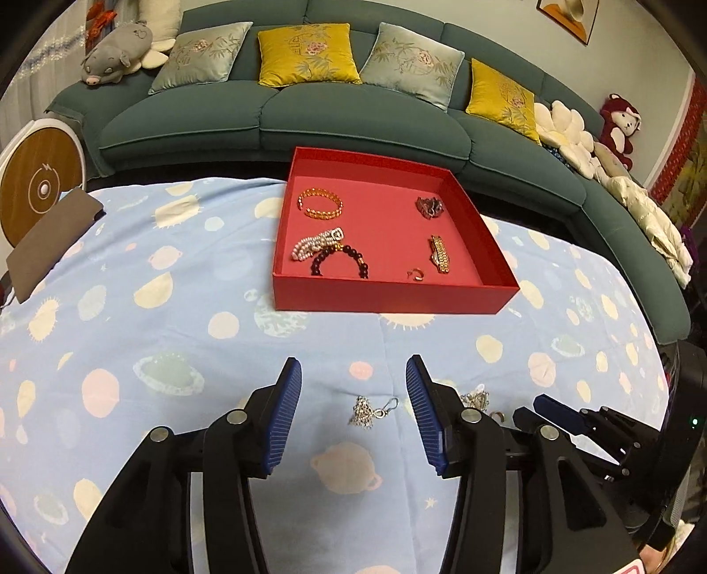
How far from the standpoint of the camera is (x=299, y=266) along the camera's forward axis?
0.885 feet

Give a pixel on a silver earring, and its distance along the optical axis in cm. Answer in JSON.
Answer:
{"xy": [369, 411], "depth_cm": 20.0}

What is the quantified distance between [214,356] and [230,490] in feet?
0.580

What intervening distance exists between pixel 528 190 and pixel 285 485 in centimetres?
115.0

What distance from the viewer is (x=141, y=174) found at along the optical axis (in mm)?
838

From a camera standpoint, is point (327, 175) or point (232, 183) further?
point (327, 175)

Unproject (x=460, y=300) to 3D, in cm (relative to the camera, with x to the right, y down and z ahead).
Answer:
(10.2, 0.4, 25.0)

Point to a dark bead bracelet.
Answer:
(340,262)

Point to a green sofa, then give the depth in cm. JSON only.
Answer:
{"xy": [353, 124], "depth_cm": 71.2}

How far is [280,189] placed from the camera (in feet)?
1.145

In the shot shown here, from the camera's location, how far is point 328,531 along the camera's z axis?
13.8cm

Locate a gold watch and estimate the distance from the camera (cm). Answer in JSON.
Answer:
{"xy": [439, 254], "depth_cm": 31.1}

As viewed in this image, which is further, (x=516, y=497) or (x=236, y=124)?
(x=236, y=124)

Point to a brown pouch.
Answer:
(48, 243)

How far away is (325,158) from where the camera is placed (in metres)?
0.354

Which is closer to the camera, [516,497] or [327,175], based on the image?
[516,497]

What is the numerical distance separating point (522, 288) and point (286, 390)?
13.45 inches

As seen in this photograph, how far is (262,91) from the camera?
735 millimetres

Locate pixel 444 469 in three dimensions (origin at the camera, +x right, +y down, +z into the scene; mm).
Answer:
(26, 50, 64)

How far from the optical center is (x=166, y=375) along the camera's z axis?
0.181 meters

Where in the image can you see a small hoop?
(415, 274)

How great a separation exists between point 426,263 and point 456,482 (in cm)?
23.3

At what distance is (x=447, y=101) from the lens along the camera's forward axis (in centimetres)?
94.2
